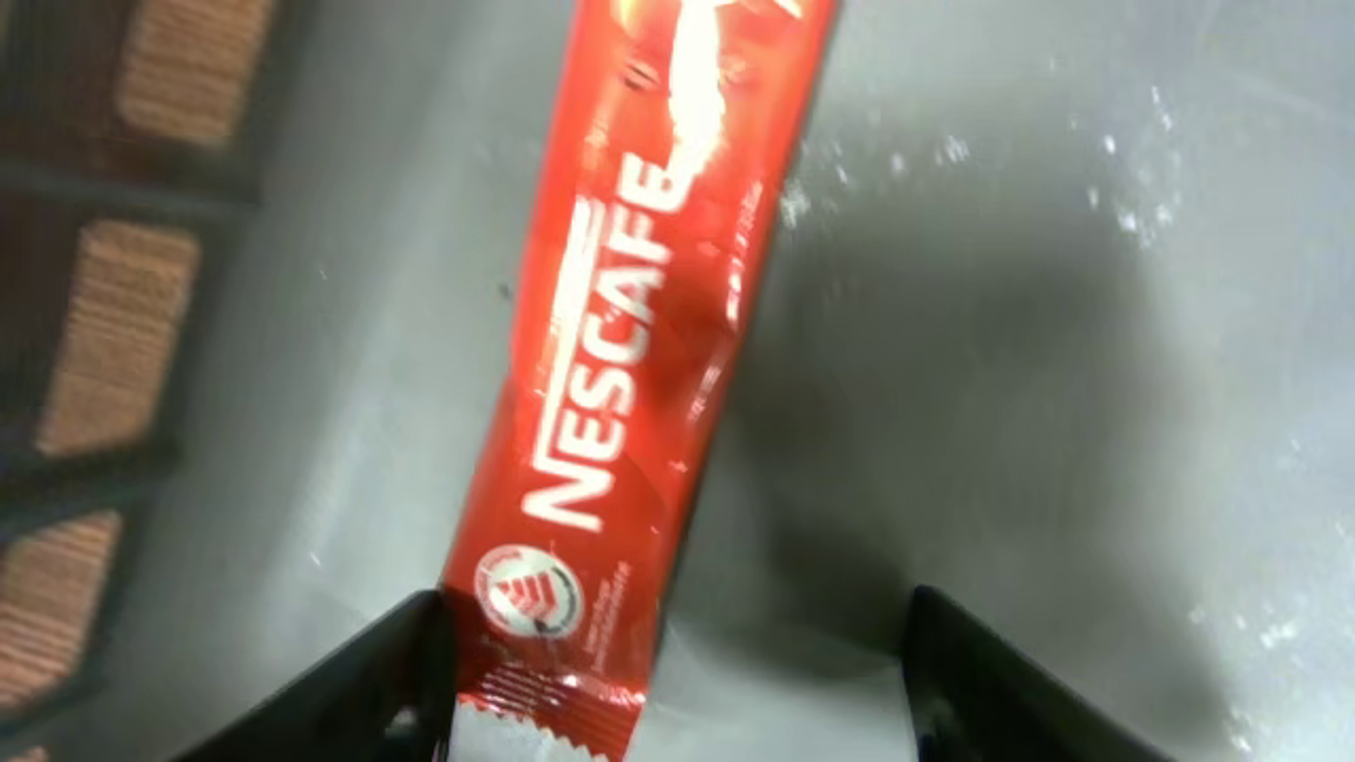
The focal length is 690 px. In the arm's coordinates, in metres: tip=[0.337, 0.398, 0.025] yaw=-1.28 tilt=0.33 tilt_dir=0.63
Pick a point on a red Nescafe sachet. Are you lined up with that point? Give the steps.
Red Nescafe sachet: pixel (638, 360)
Spot straight below the gripper: (672, 626)
Gap right in the picture ≈ -0.003 m
Gap up in the picture ≈ 0.038 m
Picture right, in the arm's axes = (cos(yaw), sin(yaw)) = (cos(-1.28), sin(-1.28)) = (0.287, -0.958)
Picture up, in the arm's axes = (-sin(yaw), cos(yaw)) = (0.958, 0.287)
Move = gap right × picture right + gap up × picture up = -0.003 × (0.287, -0.958) + 0.038 × (0.958, 0.287) = (0.036, 0.014) m
New position = tip + move = (0.337, 0.398) + (0.036, 0.014) = (0.373, 0.412) m
Distance to move = √(0.036² + 0.014²) = 0.039 m
Lined up (within 0.02 m)? 0.039 ≥ 0.02, so no
